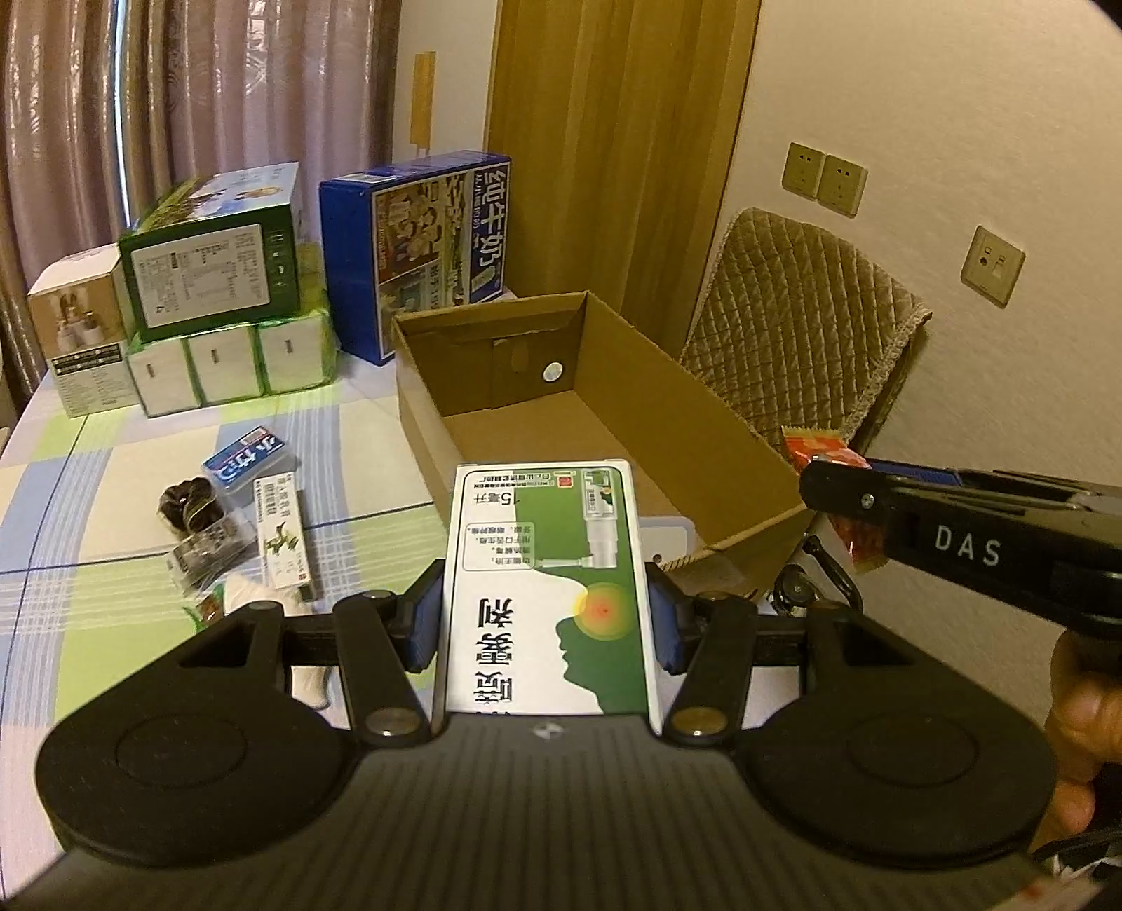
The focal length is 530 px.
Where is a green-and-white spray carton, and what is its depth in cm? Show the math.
Pixel: (551, 588)
Edge pixels: (443, 589), (648, 595)
Span in pixels = √((648 - 443)² + (595 - 589)²) = 205 px
True span ≈ 5.4 cm
Distance = focal length · true span / span in pixels = 530 · 5.4 / 205 = 14.0 cm
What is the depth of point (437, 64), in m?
0.833
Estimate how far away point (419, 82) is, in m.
0.903
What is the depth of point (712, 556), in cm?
29.1
